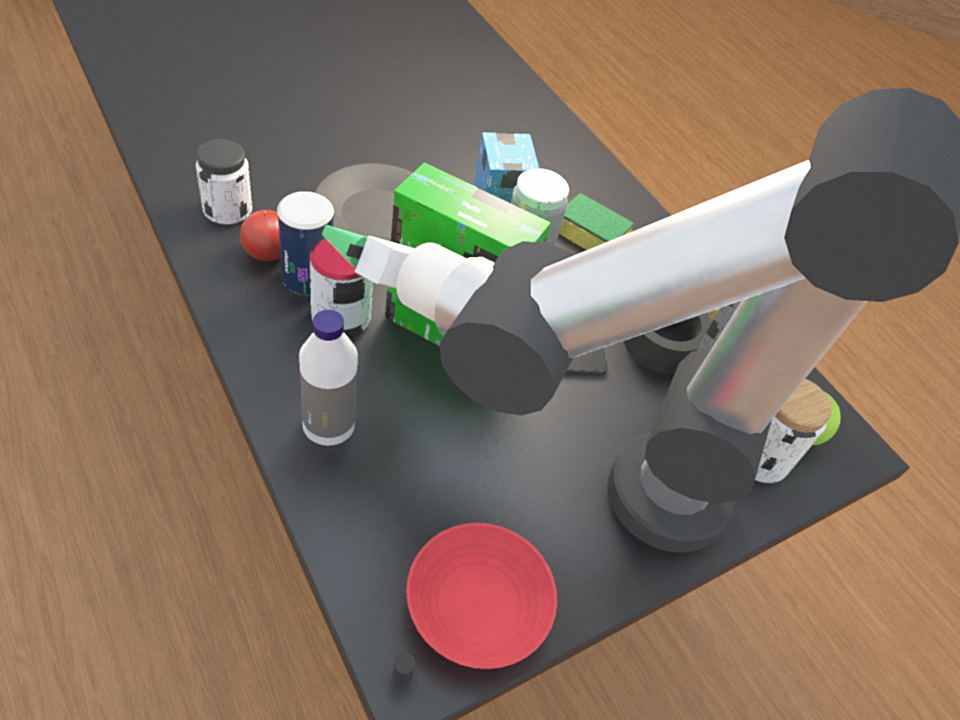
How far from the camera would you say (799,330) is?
645mm

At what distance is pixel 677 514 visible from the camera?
87.9 cm

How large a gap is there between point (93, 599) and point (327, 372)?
0.86 m

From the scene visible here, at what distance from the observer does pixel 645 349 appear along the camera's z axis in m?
1.03

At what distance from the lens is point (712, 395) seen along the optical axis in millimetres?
743

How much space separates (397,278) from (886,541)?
54.36 inches

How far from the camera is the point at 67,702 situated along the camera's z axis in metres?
1.28

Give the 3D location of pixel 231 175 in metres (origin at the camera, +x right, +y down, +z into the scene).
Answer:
(-0.321, -0.238, 1.049)

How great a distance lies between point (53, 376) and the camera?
5.440 feet

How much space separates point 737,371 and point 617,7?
2647 mm

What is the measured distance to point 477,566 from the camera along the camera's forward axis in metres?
0.84

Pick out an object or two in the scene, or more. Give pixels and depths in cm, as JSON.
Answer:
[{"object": "sponge", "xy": [592, 223], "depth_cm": 116.1}]

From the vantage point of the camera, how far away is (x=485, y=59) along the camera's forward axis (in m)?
1.46

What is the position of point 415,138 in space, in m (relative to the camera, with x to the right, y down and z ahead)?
(-0.102, -0.351, 1.289)

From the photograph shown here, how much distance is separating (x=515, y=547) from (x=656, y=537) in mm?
155

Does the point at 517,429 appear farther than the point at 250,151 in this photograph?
No

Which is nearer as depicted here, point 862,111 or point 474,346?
point 862,111

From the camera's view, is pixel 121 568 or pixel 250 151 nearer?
pixel 250 151
